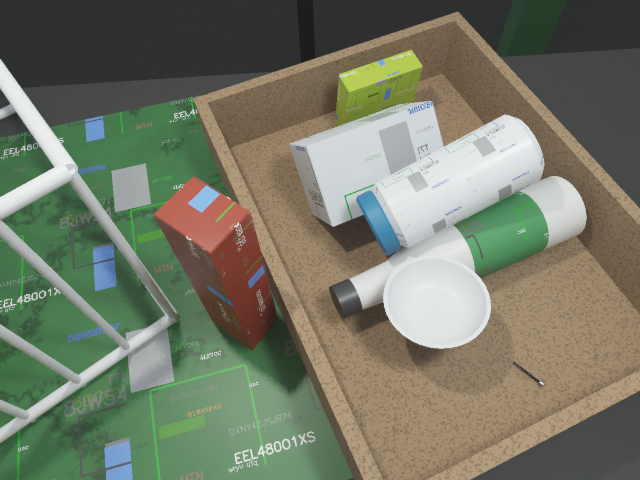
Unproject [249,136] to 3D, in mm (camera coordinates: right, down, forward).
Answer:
(-77, -113, 566)

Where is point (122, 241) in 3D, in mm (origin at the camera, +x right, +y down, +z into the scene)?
(-132, 1, 347)

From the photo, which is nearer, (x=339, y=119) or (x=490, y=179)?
(x=490, y=179)

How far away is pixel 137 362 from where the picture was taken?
452 millimetres

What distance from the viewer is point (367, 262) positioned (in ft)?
1.616

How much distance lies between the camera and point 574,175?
47.2 centimetres

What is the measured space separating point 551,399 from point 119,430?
0.354 m

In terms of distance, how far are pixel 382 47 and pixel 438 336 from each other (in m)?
0.310

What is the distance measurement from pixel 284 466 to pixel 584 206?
33.5cm

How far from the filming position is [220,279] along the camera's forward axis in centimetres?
33.2

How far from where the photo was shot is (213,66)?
1952 millimetres

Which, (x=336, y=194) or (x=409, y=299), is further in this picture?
(x=336, y=194)

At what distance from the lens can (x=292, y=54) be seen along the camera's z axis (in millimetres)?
1974

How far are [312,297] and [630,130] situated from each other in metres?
0.400

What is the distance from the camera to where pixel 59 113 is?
605 millimetres

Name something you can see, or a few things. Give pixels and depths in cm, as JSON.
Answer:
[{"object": "box", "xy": [220, 259], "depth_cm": 31.6}]

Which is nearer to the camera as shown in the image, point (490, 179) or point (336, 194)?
point (490, 179)

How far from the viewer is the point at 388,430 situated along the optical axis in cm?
41.6
